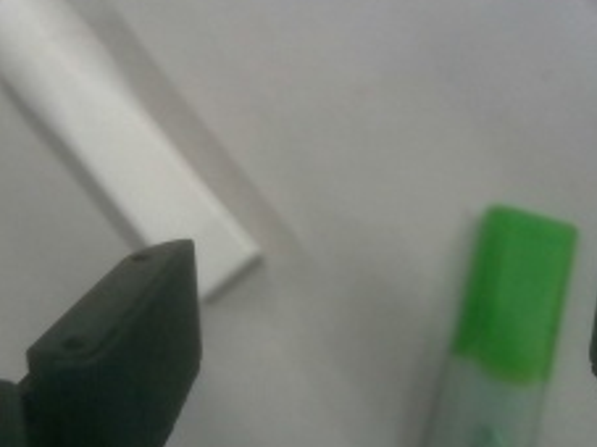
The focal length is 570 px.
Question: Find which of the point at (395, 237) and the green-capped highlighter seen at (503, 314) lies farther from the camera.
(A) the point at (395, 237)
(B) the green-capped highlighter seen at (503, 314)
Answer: (A)

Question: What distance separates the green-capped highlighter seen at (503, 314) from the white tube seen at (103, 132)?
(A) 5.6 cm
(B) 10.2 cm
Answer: (B)

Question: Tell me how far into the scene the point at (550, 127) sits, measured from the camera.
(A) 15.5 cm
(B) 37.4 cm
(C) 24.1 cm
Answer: (A)

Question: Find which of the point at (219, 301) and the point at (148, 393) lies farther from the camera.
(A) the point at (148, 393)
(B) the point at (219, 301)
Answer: (B)

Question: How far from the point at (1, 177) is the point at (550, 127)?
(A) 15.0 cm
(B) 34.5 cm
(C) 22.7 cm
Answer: (A)

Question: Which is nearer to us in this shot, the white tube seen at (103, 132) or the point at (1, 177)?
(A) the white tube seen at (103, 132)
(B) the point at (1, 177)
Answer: (A)

